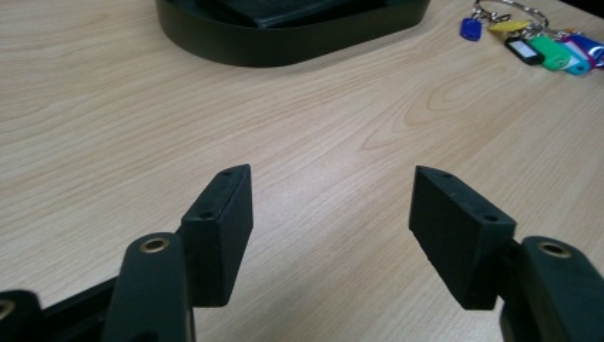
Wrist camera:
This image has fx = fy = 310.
The tags at (542, 43) from the spot at pixel (510, 89), distance in cm?
Answer: It comes to 9.9 cm.
The spot at pixel (318, 198) from the spot at pixel (231, 241), distance in cm?
Answer: It comes to 9.1 cm.
The spot at pixel (413, 280) from the spot at pixel (487, 305), distance in cm?
Answer: It comes to 7.5 cm.
The spot at pixel (547, 118) from the spot at pixel (285, 188), distance in cm?
Answer: It comes to 22.9 cm.
How far off is the tags at (542, 43) from whoever took this picture in cm?
Answer: 31.6 cm from the camera.
